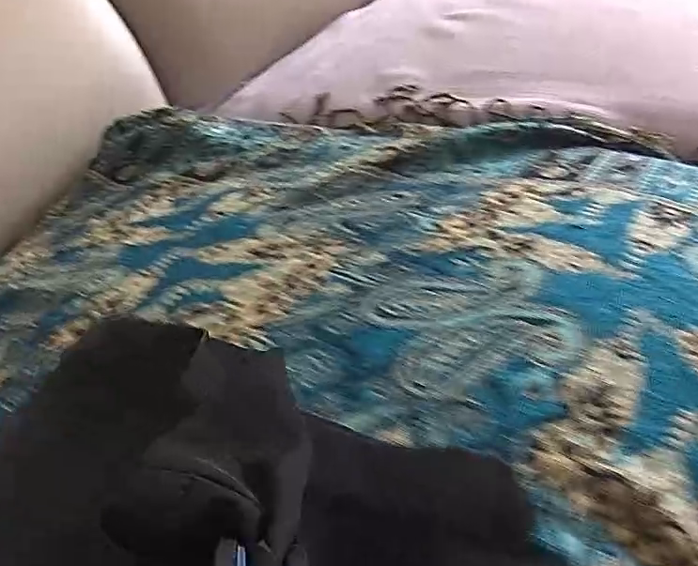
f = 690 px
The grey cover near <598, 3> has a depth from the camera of 23in.
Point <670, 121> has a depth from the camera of 16in.
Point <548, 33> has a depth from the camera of 22in.
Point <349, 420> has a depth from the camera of 9in.
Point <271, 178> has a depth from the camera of 17in.
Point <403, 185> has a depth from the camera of 15in.
